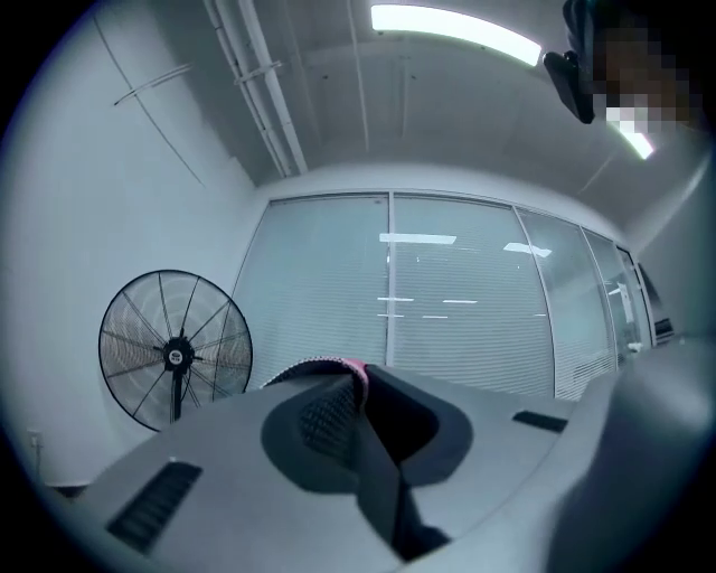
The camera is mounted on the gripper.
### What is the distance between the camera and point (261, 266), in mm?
1071

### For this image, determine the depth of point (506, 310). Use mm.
800

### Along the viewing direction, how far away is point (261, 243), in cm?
115

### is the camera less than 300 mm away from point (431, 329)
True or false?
false

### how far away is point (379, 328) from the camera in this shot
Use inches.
34

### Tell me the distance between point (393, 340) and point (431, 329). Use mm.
207

